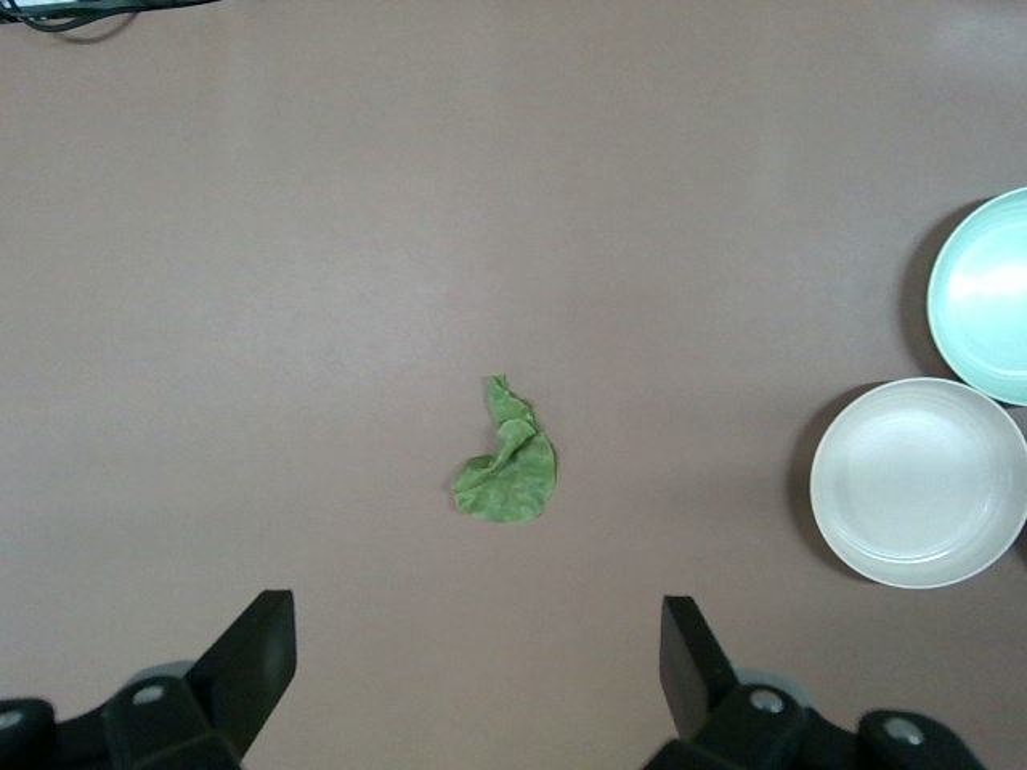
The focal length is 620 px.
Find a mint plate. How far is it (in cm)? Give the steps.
Location: (986, 297)
Opposite edges: (976, 210), (976, 387)
Apparent size = 387 − 210 = 177 px
Actual size ≈ 15.9 cm
Depth = focal length × actual size ÷ apparent size = 620 × 15.9 ÷ 177 = 55.7 cm
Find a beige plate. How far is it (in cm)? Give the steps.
Location: (915, 482)
Opposite edges: (917, 377), (917, 587)
Apparent size = 587 − 377 = 210 px
Actual size ≈ 20.0 cm
Depth = focal length × actual size ÷ apparent size = 620 × 20.0 ÷ 210 = 59.0 cm
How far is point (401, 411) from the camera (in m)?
0.628
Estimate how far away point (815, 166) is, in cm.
58.2
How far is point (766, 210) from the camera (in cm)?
58.8
